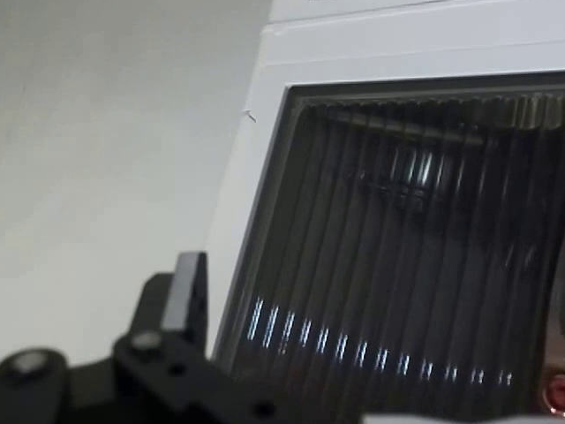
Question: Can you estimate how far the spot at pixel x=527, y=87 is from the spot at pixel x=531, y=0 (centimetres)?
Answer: approx. 4.3 centimetres

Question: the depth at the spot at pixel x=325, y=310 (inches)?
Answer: approx. 13.2 inches

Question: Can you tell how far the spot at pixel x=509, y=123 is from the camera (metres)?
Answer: approx. 0.303 metres

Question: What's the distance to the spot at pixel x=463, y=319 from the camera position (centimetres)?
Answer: approx. 29.0 centimetres

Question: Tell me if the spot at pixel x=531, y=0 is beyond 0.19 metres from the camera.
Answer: yep

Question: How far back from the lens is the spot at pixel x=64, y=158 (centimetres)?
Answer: approx. 108.0 centimetres

